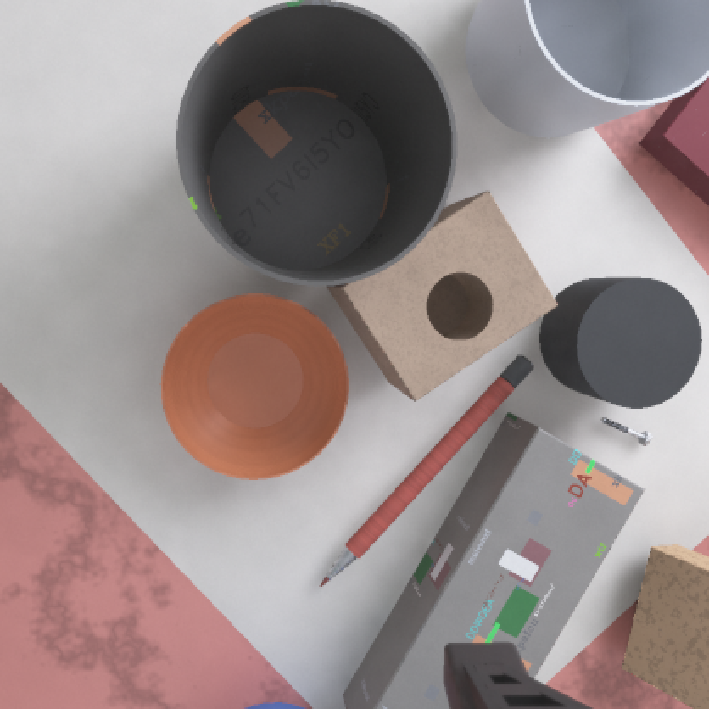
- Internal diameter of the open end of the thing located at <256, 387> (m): 0.080
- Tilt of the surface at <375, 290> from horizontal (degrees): 0
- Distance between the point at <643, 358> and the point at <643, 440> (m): 0.063
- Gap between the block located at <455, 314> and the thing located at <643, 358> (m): 0.018
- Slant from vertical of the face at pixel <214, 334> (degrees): 45
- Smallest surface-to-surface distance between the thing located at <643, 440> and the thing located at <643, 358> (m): 0.011
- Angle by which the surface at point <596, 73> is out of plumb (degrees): 90
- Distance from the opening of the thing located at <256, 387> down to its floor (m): 0.022
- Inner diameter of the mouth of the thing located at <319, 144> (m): 0.091
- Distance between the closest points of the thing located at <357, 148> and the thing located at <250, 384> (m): 0.010
